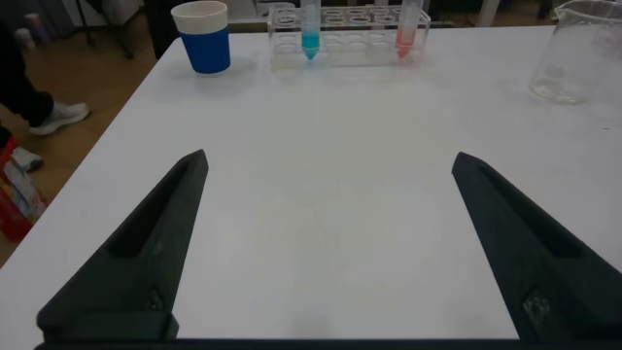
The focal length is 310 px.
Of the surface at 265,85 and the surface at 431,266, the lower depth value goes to the surface at 431,266.
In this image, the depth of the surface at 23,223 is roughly 42.2 inches.
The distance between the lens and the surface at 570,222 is 10.8 inches.
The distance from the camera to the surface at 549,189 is 11.9 inches.
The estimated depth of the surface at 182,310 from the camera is 8.9 inches.
